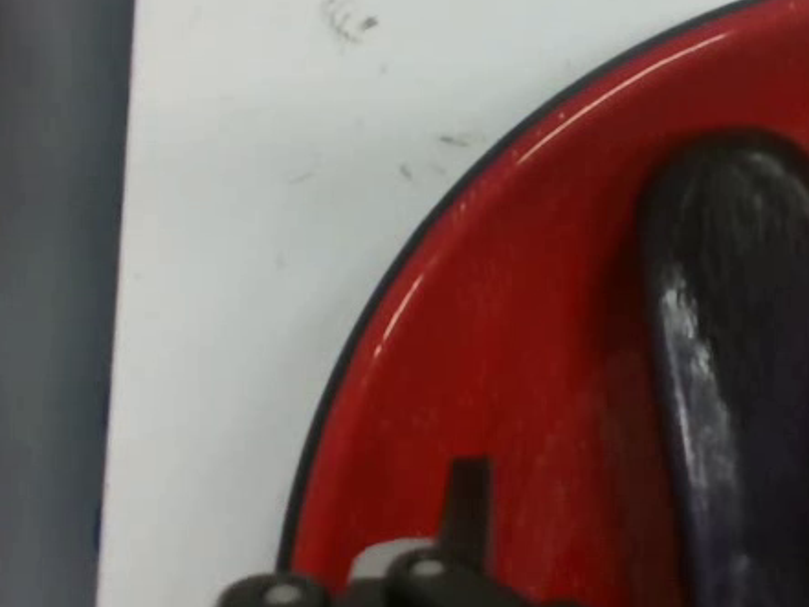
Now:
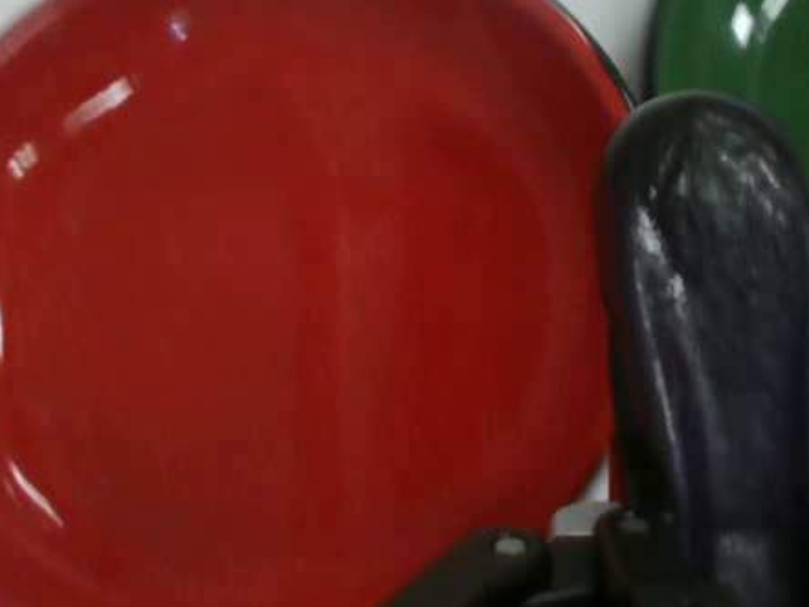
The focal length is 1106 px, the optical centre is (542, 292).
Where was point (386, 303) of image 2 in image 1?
out of view
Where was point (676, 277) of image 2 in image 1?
moved
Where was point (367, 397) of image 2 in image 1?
out of view
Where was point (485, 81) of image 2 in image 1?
out of view
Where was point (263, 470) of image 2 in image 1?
out of view
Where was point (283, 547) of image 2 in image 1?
out of view
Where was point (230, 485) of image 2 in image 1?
out of view
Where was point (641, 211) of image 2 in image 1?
moved
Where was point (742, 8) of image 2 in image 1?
out of view
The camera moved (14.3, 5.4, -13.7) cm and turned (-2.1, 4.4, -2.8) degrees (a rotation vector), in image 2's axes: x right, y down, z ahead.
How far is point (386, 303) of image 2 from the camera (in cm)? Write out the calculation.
Match in image 1: out of view, so can't triangulate
Depth by eye ≈ 35.0 cm
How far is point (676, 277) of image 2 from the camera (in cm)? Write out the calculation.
Match in image 1: it moved, so can't triangulate
Depth by eye ≈ 16.0 cm
